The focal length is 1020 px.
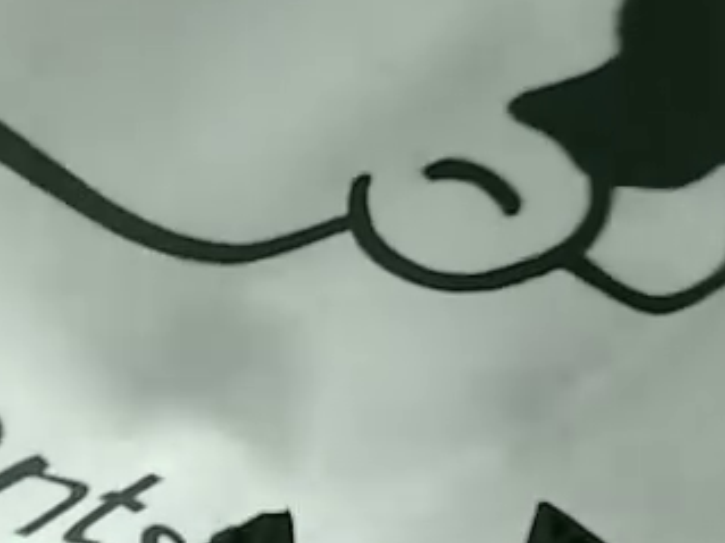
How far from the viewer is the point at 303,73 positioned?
4.77 inches

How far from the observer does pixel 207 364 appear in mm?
137

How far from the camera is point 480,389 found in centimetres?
14.3

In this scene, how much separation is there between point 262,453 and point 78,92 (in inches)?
2.17

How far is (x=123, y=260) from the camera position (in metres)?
0.13

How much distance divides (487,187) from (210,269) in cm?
3.7

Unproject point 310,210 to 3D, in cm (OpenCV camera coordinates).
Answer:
(-0.7, -0.8, 12.9)

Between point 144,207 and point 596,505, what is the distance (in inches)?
3.17

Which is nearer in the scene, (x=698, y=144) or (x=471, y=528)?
(x=698, y=144)

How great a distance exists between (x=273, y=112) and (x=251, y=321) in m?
0.03

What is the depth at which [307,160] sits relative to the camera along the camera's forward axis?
4.97 inches

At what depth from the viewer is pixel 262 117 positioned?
0.12 m

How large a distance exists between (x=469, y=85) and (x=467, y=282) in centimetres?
2.6

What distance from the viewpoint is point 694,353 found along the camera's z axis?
14.4 cm

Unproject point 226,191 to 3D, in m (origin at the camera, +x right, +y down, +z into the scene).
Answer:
(-0.017, -0.010, 0.127)

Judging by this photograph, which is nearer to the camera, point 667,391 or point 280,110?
point 280,110

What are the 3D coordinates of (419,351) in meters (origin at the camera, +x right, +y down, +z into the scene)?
(0.008, 0.011, 0.140)

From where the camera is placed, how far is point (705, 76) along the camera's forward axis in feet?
0.41

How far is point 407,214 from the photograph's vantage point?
131 millimetres
